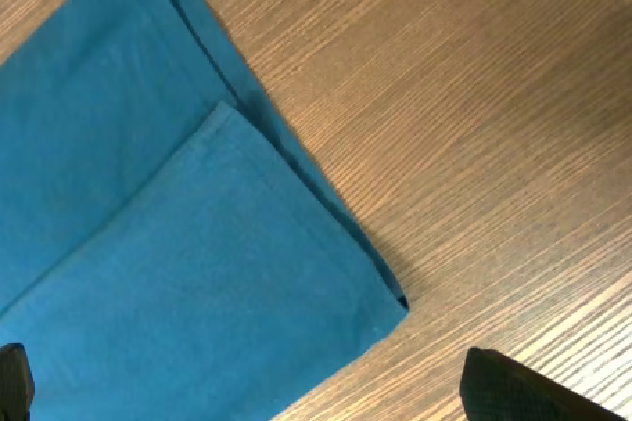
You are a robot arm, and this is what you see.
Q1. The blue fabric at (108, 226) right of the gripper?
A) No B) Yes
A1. A

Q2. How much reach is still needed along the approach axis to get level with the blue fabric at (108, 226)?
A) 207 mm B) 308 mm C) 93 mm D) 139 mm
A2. A

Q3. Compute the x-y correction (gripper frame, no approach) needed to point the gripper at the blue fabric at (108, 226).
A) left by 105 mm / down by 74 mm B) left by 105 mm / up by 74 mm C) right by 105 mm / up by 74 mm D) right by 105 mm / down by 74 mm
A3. A

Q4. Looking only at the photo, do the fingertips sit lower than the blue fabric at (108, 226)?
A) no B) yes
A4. B

